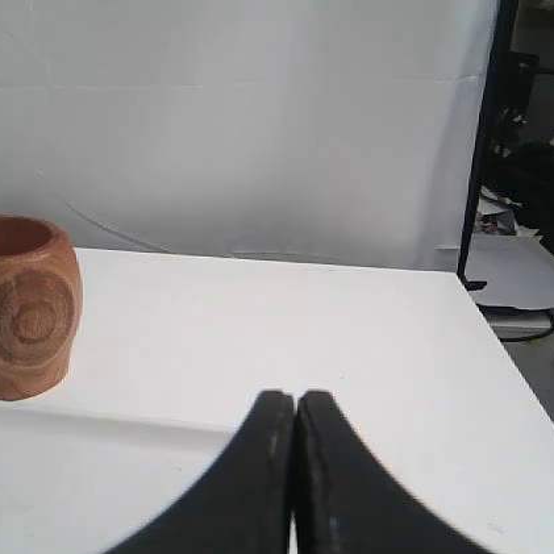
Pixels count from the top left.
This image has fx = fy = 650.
offset from gripper axis to the glossy white tray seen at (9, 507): 155 millimeters to the left, 170 millimeters down
the glossy white tray depth estimate: 368 millimeters
the light brown wooden mortar distance (gripper tips): 349 millimeters
